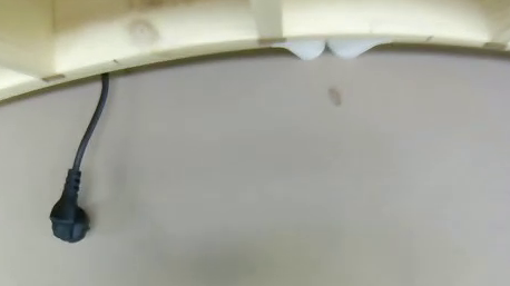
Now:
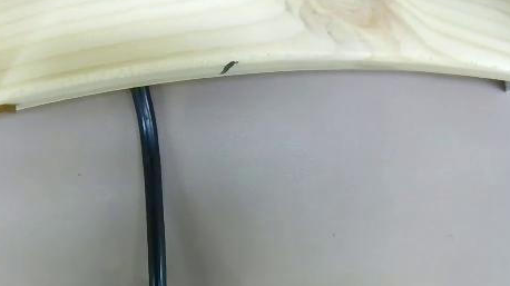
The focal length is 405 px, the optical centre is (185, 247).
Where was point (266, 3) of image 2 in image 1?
[123, 42]
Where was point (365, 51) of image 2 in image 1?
[149, 50]
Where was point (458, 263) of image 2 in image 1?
[274, 154]
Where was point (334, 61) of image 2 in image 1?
[143, 55]
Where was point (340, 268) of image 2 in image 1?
[201, 152]
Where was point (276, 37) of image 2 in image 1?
[125, 51]
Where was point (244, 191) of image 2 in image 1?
[156, 117]
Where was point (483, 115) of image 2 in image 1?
[284, 74]
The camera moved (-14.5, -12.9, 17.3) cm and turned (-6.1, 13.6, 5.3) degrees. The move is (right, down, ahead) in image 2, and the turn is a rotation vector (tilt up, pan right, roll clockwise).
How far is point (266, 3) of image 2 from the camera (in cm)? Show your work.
In image 1: (123, 42)
Lens distortion: too large to triangulate
Depth ≈ 7.4 cm
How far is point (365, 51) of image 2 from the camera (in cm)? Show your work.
In image 1: (149, 50)
Lens distortion: too large to triangulate
Depth ≈ 7.6 cm
